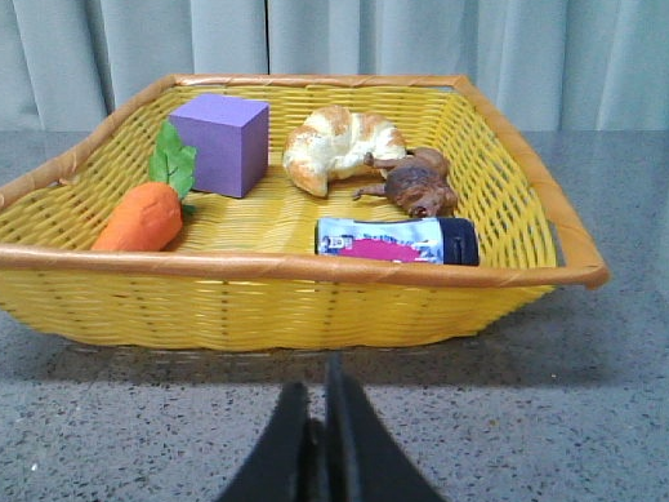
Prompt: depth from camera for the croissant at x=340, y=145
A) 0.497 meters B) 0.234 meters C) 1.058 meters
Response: A

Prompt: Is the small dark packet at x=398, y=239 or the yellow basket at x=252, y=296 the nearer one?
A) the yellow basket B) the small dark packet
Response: A

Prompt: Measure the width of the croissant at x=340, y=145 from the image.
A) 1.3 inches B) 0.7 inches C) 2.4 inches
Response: C

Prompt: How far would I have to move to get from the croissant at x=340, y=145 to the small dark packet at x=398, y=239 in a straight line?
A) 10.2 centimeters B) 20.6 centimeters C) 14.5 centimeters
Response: B

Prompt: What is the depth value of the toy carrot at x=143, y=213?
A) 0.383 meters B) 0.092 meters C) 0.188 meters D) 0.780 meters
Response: A

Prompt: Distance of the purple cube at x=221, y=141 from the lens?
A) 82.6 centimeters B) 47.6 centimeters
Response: B

